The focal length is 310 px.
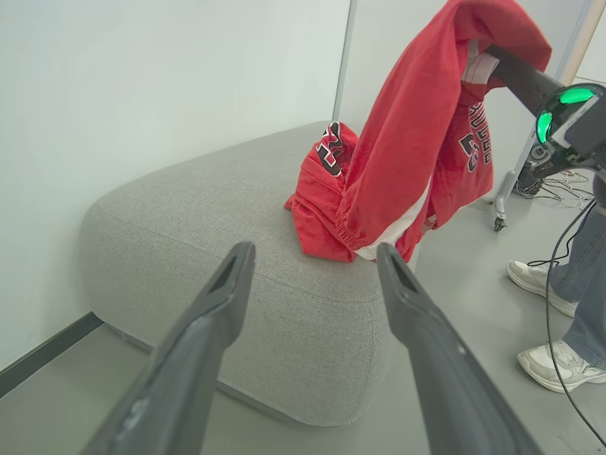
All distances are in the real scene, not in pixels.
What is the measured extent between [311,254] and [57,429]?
1.728ft

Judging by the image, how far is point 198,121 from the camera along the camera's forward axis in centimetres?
76.1

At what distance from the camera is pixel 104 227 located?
0.50 m

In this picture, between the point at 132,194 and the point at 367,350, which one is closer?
the point at 367,350

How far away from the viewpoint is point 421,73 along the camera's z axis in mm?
207

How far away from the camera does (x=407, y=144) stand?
0.22 meters

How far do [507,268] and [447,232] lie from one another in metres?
0.29

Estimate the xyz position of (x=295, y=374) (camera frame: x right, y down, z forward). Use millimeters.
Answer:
(-11, 208, 423)

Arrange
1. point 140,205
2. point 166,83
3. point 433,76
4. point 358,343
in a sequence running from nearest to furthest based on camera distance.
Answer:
point 433,76
point 358,343
point 140,205
point 166,83

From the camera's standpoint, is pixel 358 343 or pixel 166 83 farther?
pixel 166 83

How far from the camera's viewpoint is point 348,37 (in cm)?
131.0

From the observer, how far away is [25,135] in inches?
17.95

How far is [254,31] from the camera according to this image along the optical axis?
0.84 m

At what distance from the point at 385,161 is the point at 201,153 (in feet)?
2.22

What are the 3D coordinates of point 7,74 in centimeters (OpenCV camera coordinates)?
(-40.2, -20.9, 41.3)

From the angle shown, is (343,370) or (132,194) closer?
(343,370)

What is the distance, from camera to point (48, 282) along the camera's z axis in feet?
1.81

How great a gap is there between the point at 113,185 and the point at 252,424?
1.750 ft

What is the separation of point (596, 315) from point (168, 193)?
2.985 feet

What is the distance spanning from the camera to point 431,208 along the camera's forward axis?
0.29 metres

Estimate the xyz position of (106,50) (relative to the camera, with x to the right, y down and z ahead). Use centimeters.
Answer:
(-33.1, -29.7, 52.2)

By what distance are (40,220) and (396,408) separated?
750 mm

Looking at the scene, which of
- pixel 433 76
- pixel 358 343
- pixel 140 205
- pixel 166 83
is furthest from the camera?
pixel 166 83
